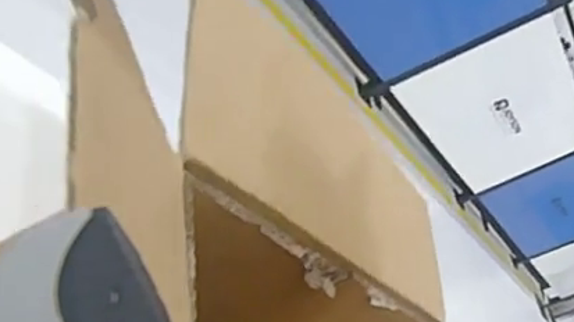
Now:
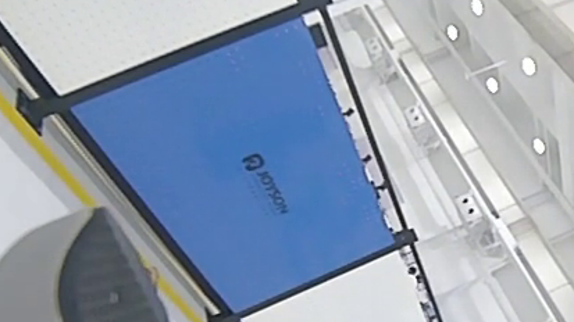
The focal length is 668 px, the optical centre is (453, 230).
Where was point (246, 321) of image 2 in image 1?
[395, 89]
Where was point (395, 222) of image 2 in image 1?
out of view
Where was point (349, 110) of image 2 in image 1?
out of view
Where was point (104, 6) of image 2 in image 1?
out of view
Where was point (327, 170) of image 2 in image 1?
out of view
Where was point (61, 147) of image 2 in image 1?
out of view
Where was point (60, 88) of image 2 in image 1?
out of view
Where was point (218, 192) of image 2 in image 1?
out of view
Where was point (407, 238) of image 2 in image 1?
out of view
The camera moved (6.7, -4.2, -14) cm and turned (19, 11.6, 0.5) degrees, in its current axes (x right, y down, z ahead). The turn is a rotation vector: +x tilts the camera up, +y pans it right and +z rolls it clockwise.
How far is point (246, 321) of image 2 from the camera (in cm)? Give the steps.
Same point in image 1: (395, 89)
Lens distortion: small
Corrected for the turn = (395, 89) rotated by (-19, -11.6, -0.5) degrees = (255, 314)
Disparity in x = 255 - 246 = 9 px, too small to triangulate
Depth ≈ 349.0 cm
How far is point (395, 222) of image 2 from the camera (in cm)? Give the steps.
Same point in image 1: out of view, so can't triangulate
Depth ≈ 338.1 cm
